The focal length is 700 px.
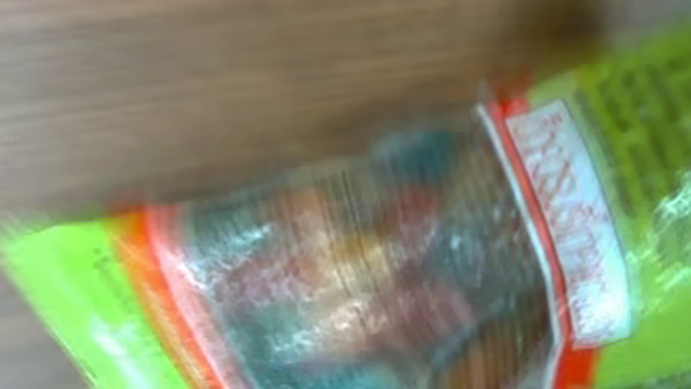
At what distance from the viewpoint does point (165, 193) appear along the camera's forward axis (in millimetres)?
149

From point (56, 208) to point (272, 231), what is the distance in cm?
4.8

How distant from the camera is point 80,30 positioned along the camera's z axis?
5.54 inches

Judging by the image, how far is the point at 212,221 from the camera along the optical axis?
0.134 m

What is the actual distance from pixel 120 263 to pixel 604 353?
0.093 meters

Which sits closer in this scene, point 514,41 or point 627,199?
point 627,199

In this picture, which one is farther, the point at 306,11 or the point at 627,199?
the point at 306,11

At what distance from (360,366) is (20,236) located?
0.074 metres

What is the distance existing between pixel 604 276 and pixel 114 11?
0.103 meters

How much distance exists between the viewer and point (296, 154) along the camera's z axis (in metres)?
0.150

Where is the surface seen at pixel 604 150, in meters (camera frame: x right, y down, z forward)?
(0.045, -0.008, 0.117)

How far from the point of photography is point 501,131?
0.121 meters

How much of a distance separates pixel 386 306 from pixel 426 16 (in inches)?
2.41

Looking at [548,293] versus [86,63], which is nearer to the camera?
[548,293]

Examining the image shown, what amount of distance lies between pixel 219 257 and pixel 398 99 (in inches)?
1.98

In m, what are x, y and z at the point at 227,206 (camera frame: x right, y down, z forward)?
(-0.022, 0.002, 0.136)

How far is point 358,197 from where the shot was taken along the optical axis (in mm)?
128

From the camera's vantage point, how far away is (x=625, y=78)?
4.67 inches

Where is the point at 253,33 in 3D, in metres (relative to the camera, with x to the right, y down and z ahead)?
(-0.018, -0.032, 0.144)

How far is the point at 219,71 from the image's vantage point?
145mm

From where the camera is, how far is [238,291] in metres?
0.131
